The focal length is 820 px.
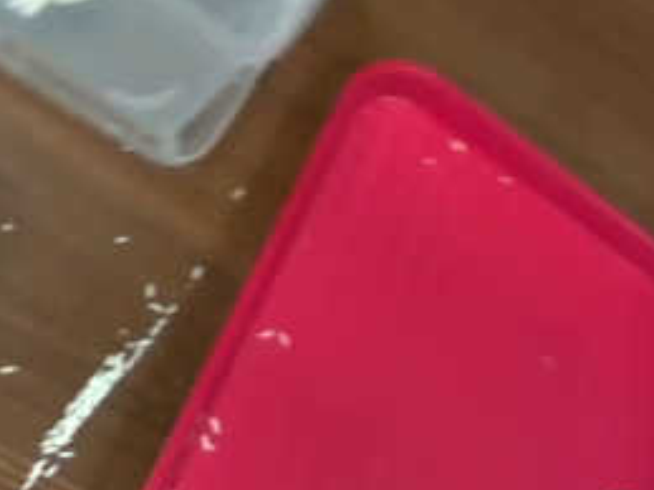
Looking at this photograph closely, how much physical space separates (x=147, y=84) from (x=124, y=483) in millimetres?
181

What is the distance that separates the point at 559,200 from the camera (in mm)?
498

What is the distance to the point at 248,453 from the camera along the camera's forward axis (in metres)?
0.35

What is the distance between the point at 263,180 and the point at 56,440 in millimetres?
161

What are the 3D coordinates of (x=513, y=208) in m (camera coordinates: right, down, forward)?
(0.103, -0.020, 0.484)

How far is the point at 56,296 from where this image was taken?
33.4cm

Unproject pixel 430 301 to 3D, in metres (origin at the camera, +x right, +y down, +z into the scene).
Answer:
(0.051, 0.029, 0.433)

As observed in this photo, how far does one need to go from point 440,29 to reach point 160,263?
242mm

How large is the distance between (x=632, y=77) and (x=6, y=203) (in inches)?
16.82

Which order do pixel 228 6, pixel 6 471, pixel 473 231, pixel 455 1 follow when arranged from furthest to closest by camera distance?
pixel 455 1 → pixel 473 231 → pixel 228 6 → pixel 6 471

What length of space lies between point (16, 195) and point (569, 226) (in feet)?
1.04

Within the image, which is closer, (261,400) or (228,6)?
(261,400)

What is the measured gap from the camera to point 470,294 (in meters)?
0.45

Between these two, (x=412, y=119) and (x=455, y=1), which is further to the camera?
(x=455, y=1)

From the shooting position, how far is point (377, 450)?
1.277 feet

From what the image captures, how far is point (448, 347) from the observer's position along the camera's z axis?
0.43 meters

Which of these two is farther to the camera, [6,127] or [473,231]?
[473,231]

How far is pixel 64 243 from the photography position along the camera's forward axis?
34.3 centimetres

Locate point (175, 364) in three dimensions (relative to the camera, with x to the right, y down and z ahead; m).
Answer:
(-0.066, 0.052, 0.352)

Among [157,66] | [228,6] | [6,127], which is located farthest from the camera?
[228,6]

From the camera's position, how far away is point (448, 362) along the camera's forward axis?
42.6 centimetres

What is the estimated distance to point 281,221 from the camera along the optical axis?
0.39 meters

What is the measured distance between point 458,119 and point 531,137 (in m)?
0.06
